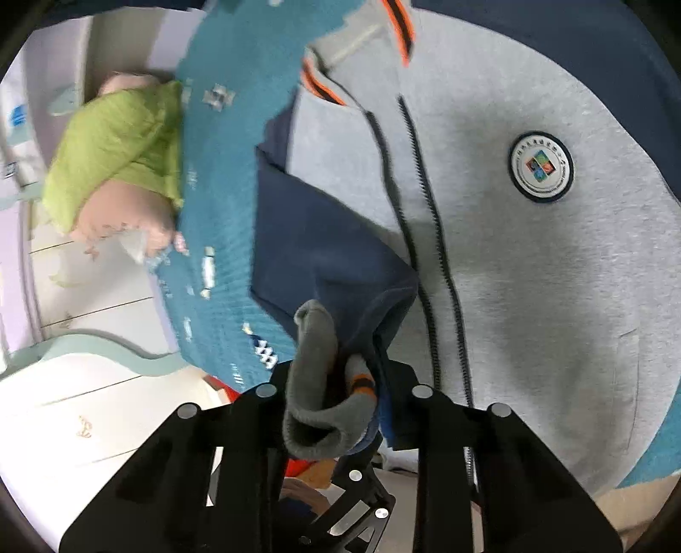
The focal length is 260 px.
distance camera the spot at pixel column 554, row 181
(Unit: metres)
0.122 metres
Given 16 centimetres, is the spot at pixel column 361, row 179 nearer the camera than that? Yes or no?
no
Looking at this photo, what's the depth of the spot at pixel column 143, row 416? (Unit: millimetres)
1040 millimetres
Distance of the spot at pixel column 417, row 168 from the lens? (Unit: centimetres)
19.5 centimetres
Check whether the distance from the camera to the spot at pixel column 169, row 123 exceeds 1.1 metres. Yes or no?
no
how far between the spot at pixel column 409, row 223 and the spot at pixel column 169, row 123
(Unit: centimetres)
81.9 centimetres
